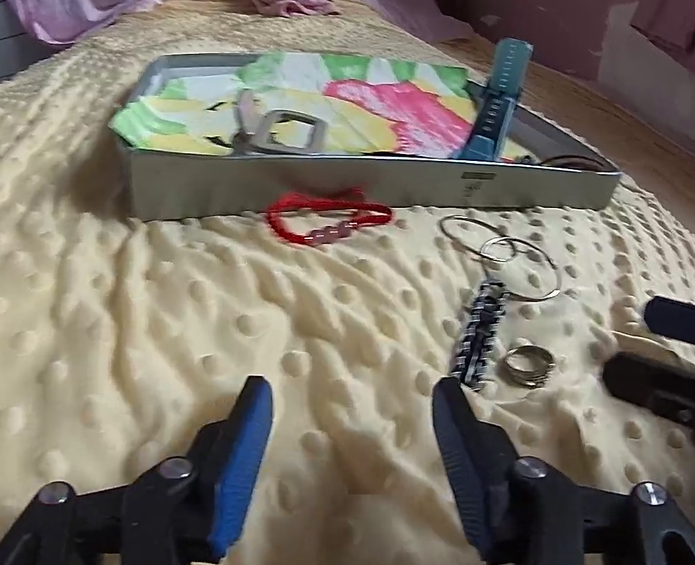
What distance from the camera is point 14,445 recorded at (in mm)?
87

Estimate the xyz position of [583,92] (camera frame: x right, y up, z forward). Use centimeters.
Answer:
(65.5, 52.8, 96.4)

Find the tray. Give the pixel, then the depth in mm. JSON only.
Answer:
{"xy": [359, 193], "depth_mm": 208}

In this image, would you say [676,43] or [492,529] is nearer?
[492,529]

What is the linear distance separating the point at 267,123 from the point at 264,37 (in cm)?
56.6

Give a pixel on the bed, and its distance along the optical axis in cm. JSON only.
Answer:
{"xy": [14, 351], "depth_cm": 10.7}

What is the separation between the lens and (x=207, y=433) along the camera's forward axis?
0.299ft

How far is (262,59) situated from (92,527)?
40.3 cm

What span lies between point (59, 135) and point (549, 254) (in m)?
0.318

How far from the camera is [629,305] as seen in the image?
19.4 cm

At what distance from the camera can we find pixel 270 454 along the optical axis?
11.9 centimetres

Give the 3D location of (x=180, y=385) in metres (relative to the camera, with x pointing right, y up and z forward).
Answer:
(-0.051, -0.031, 0.121)

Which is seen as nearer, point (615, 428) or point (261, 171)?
point (615, 428)

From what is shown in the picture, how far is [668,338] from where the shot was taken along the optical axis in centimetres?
16.1

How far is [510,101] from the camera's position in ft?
0.790

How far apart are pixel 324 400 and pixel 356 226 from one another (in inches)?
3.64

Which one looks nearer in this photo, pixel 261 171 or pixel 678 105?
pixel 261 171

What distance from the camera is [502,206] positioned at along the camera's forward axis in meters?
0.254

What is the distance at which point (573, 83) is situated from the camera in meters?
1.022
